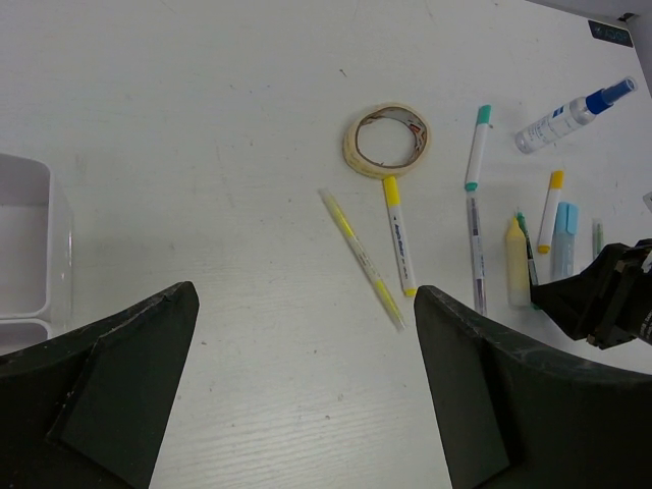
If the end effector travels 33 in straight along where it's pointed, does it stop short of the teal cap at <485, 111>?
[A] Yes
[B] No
B
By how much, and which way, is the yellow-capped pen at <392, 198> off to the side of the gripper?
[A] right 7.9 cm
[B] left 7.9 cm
A
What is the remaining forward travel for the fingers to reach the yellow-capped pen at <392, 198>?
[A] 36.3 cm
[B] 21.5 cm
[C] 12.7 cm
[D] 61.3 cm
B
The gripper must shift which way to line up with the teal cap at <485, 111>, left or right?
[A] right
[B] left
A
